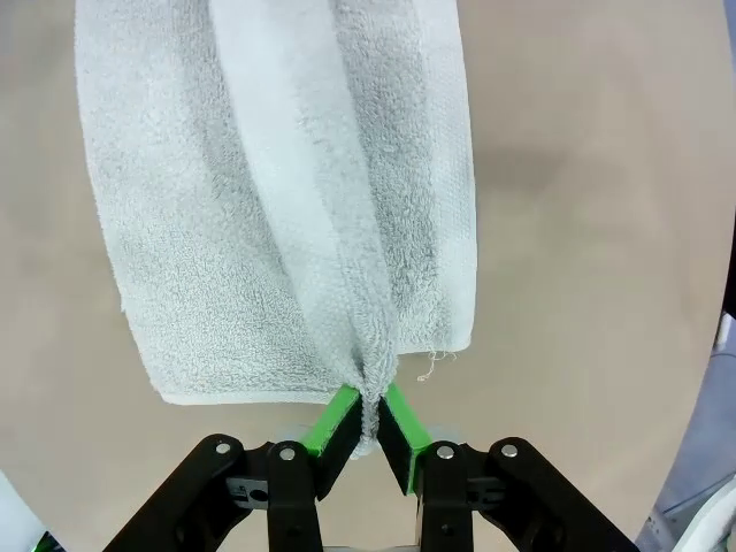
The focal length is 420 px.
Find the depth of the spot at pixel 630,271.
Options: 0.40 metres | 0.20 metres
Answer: 0.20 metres
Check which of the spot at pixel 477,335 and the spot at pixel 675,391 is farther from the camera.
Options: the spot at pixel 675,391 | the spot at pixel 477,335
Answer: the spot at pixel 675,391
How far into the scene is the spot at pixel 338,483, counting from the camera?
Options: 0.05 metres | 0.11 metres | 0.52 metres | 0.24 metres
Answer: 0.24 metres
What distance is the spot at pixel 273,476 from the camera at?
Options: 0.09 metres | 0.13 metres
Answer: 0.09 metres
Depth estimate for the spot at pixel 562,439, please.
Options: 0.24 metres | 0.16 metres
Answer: 0.24 metres
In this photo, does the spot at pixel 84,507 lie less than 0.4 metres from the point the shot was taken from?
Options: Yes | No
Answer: Yes
